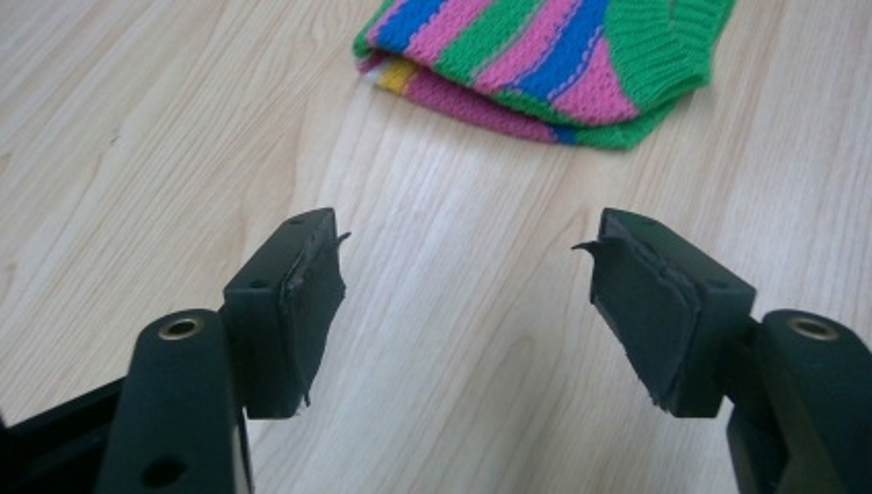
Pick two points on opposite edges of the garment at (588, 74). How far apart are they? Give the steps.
Actual size ≈ 13.6 cm
Endpoints: (367, 74), (708, 74)
Size in pixels = 708 - 367 = 341 px
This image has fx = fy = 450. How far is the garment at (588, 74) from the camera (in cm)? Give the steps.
Depth = focal length · actual size / size in pixels = 450 · 13.6 / 341 = 17.9 cm
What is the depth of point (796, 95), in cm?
16.2
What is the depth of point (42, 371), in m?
0.178
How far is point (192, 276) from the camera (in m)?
0.183
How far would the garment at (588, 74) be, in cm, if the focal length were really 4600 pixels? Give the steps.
Depth = focal length · actual size / size in pixels = 4600 · 13.6 / 341 = 183.5 cm
